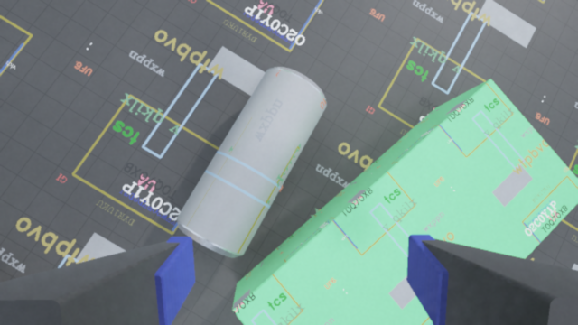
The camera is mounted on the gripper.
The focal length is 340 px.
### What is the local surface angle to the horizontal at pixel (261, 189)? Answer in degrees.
Around 34 degrees.

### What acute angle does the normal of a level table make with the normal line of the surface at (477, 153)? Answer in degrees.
Around 0 degrees.

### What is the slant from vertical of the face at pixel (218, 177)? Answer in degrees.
Around 57 degrees.

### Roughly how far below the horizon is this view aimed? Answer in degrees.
Around 80 degrees.

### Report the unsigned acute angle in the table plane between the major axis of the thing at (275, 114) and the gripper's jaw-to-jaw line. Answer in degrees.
Around 60 degrees.

